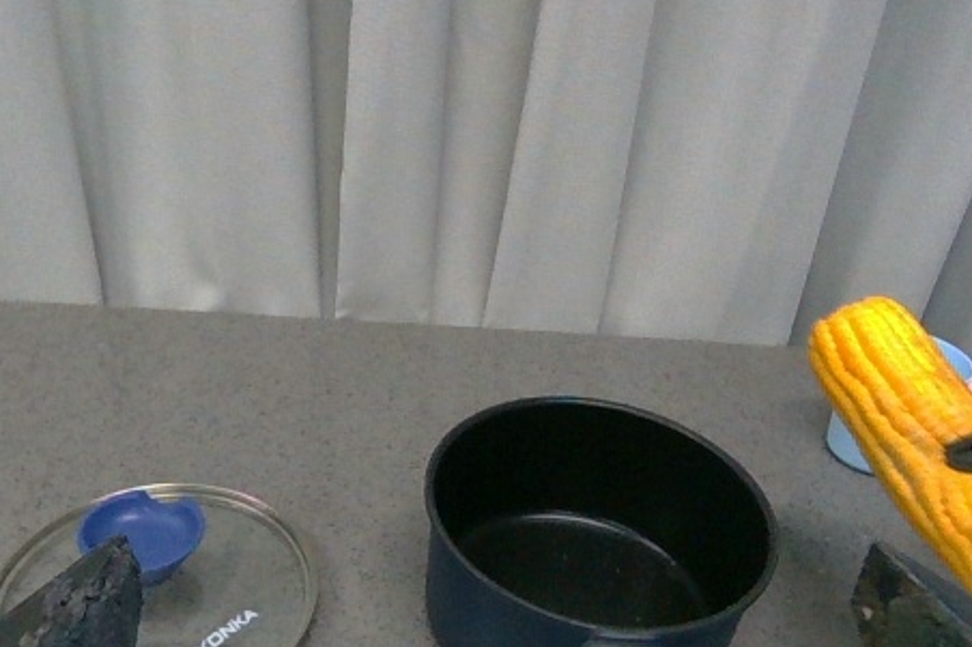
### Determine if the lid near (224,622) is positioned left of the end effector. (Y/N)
Y.

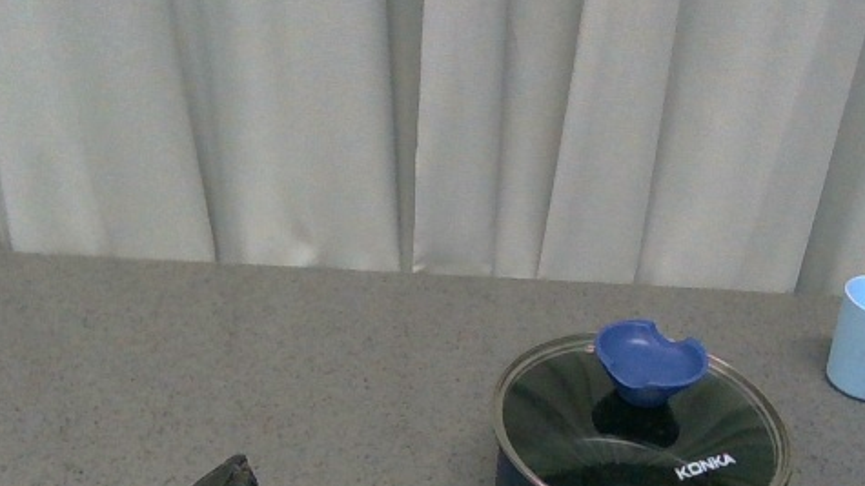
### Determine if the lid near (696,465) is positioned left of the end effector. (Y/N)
N.

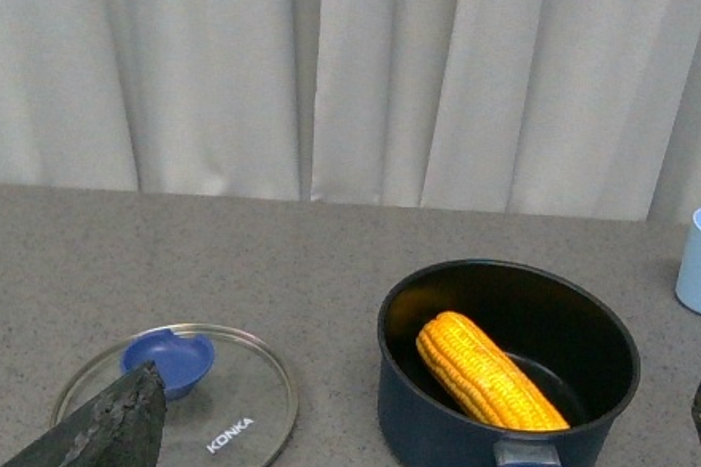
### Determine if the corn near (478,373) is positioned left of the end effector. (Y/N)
N.

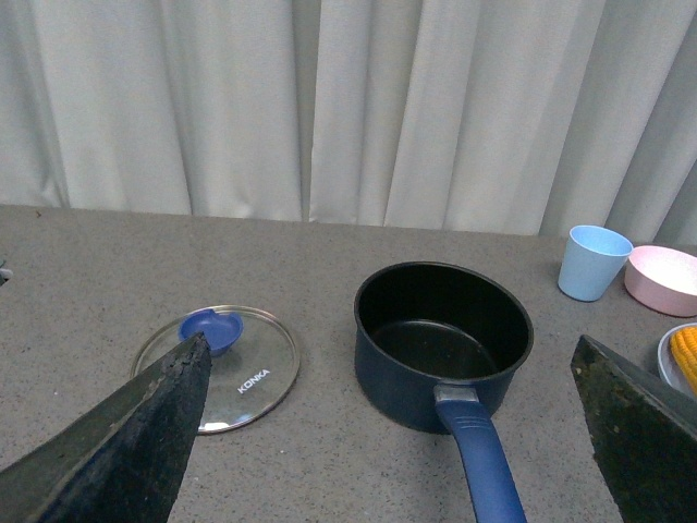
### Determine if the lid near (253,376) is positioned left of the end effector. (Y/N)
Y.

